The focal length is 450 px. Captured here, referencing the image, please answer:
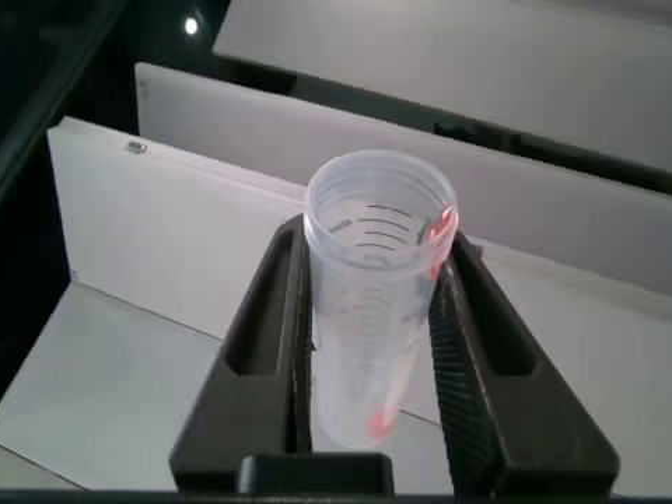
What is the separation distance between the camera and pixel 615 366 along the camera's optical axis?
2.547ft

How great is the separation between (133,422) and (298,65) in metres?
1.15

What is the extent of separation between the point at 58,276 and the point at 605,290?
3108mm

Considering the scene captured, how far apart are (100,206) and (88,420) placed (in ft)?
1.68

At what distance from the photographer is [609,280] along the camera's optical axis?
0.77 m

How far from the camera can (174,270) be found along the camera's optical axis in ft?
3.34

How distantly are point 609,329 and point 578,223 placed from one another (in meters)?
0.29

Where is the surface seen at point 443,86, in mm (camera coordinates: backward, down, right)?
(-1388, -507, 326)

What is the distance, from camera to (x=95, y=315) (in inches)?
45.07

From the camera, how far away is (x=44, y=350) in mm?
1125

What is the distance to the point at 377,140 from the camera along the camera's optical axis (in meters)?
1.01

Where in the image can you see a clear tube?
(371,286)

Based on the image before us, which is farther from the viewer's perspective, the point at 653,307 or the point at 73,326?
the point at 73,326

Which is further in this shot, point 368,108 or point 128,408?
point 368,108

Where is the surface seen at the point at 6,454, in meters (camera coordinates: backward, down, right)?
(-1.046, 0.483, -0.786)

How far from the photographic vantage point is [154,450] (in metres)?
1.01

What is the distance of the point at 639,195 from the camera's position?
0.91m
